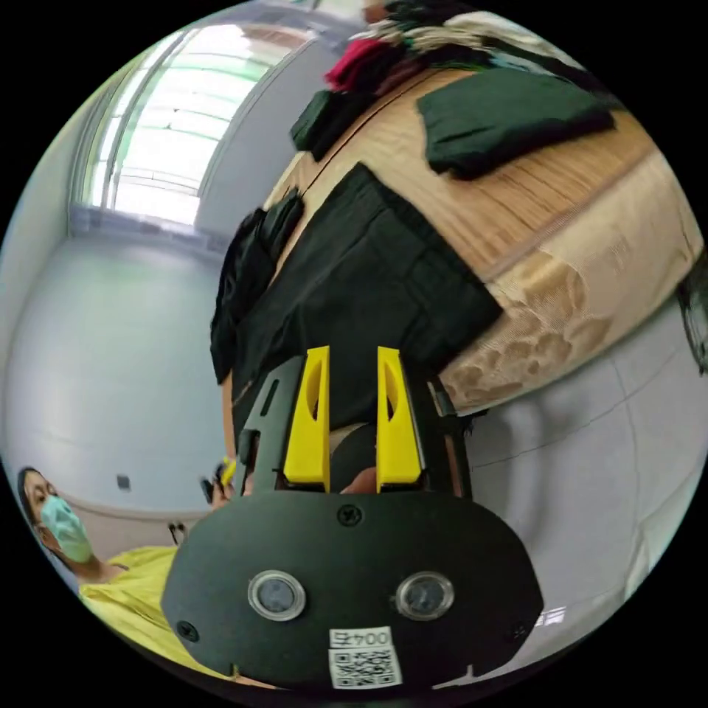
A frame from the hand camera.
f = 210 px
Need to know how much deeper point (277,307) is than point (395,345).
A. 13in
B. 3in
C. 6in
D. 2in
A
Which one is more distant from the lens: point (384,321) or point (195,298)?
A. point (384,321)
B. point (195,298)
B
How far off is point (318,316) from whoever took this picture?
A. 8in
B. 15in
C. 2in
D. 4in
B
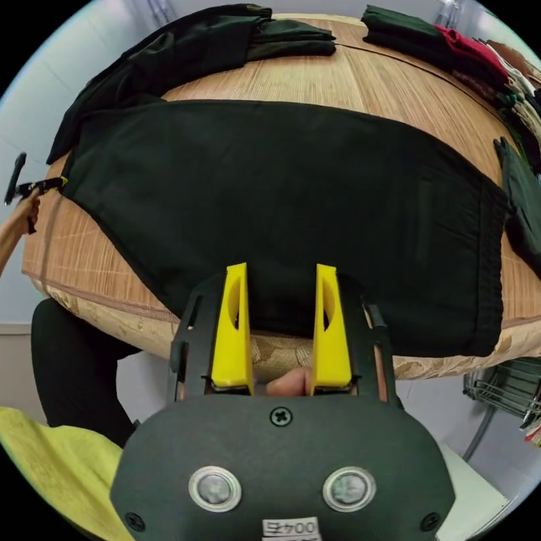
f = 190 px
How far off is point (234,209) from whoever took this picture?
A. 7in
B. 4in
A
